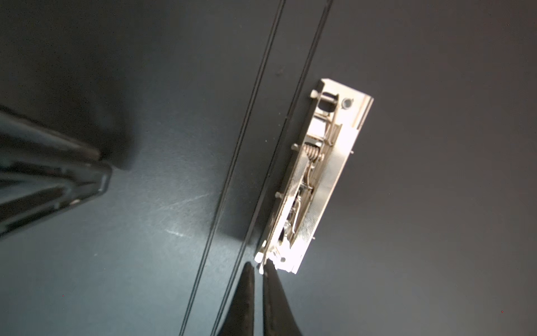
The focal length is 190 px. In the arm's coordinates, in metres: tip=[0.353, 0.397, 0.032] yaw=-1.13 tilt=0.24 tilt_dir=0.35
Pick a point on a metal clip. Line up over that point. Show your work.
Metal clip: at (340, 105)
Spot straight below the gripper: (253, 249)
Offset right in the image ≈ 0.043 m
Offset up in the image ≈ 0.076 m
Image right, in the arm's axes = (cos(yaw), sin(yaw)) = (cos(-1.13), sin(-1.13)) = (0.427, -0.904)
Image up, in the arm's axes = (-sin(yaw), cos(yaw)) = (0.904, 0.427)
Move = offset right × image right + offset up × image up = 0.043 × (0.427, -0.904) + 0.076 × (0.904, 0.427) = (0.087, -0.006) m
Target = tip + move = (0.353, 0.397) + (0.087, -0.006) = (0.440, 0.391) m
Distance to move = √(0.087² + (-0.006)²) = 0.087 m
Already lined up (within 0.02 m)? 0.087 ≥ 0.02, so no
